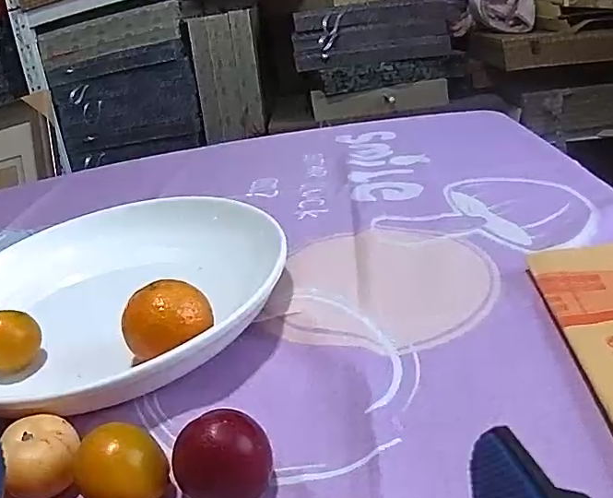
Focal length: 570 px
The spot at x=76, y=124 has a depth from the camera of 143.0 cm.
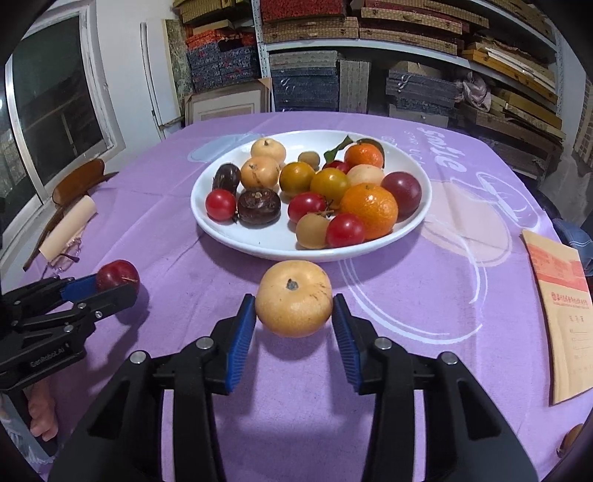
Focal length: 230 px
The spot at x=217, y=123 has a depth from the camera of 59.9 cm.
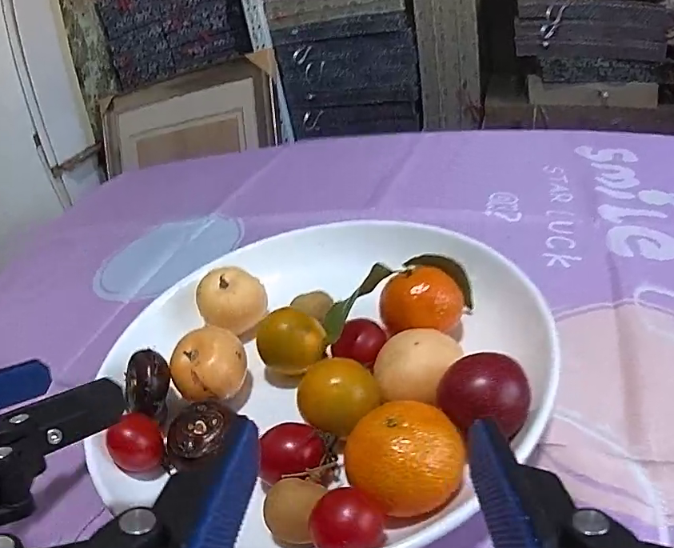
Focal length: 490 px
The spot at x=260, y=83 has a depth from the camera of 126.2 cm.
